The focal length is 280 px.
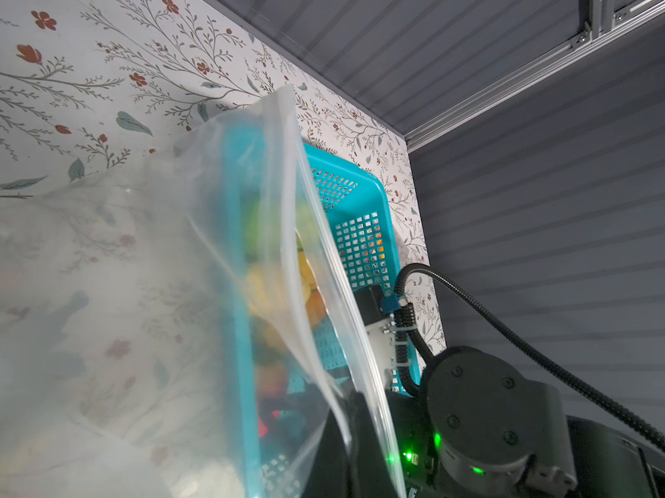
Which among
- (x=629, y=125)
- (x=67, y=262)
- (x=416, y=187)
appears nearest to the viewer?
(x=67, y=262)

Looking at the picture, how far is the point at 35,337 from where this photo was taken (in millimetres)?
224

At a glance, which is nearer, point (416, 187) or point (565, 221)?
point (565, 221)

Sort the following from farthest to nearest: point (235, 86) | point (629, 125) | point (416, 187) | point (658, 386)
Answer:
point (416, 187) → point (629, 125) → point (658, 386) → point (235, 86)

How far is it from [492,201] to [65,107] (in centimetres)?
77.3

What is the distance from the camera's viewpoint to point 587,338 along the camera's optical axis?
54.4 centimetres

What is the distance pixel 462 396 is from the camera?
0.530ft

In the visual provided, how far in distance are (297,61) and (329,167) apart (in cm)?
30.8

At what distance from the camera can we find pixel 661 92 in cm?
48.7

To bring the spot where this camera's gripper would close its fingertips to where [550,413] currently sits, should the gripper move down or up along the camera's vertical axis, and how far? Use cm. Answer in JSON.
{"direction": "down", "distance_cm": 3.3}

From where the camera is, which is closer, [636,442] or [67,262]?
[636,442]

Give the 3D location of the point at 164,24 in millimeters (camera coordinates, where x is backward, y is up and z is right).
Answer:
(-357, 261, -206)

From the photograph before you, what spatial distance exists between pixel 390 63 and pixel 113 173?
54.8 cm

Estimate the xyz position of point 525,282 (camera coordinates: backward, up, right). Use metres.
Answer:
(-0.626, -0.073, 0.450)

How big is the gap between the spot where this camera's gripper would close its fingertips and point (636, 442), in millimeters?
164

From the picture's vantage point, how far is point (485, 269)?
690 millimetres

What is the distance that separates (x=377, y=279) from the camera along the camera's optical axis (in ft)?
1.42

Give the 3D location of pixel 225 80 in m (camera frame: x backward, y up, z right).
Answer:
(-0.402, 0.222, -0.150)

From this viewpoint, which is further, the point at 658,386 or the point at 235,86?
the point at 658,386

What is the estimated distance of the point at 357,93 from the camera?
66.5 centimetres

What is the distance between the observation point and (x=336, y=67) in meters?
0.59

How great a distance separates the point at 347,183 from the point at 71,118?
30.0cm

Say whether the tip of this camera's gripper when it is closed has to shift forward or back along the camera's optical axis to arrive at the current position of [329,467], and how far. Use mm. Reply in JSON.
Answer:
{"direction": "back", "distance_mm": 30}

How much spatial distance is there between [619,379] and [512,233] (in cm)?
33.0

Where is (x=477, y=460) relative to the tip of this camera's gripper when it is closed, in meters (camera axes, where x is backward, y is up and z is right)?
(-0.045, -0.050, 0.070)

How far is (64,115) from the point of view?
0.27m

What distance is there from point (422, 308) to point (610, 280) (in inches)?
14.46
